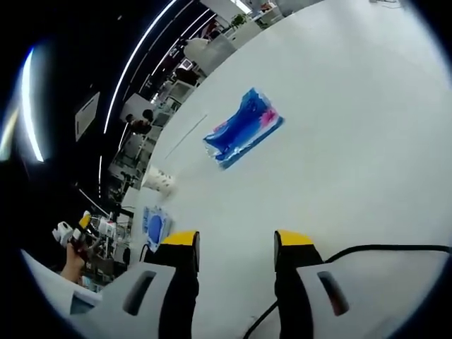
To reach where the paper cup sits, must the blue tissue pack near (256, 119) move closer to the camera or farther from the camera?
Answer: farther
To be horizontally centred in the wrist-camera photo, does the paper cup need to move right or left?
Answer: right
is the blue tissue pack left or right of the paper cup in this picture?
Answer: right
